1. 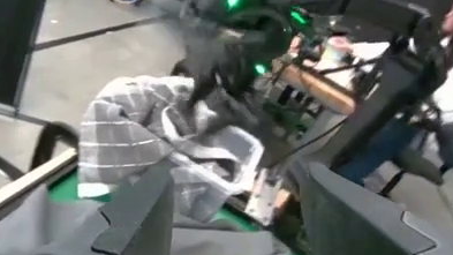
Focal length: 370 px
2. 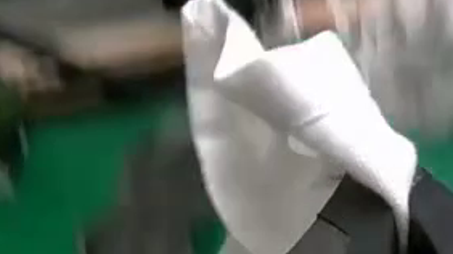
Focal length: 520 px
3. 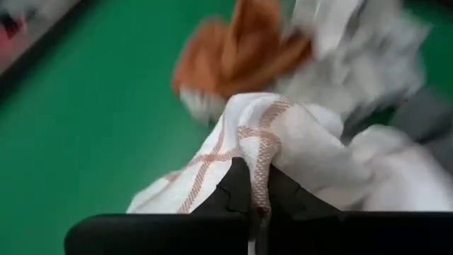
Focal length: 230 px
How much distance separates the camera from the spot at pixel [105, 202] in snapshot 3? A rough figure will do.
26 centimeters.

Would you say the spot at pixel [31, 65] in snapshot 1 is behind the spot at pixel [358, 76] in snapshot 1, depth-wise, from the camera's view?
Yes.

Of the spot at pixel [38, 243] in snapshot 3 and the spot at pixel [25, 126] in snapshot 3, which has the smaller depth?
The spot at pixel [38, 243] in snapshot 3.

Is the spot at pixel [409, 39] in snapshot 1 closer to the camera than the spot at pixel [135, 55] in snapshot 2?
Yes.

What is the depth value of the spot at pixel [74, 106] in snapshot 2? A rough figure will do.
71 centimeters.

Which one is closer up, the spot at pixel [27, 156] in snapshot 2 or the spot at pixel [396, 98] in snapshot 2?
The spot at pixel [396, 98] in snapshot 2.

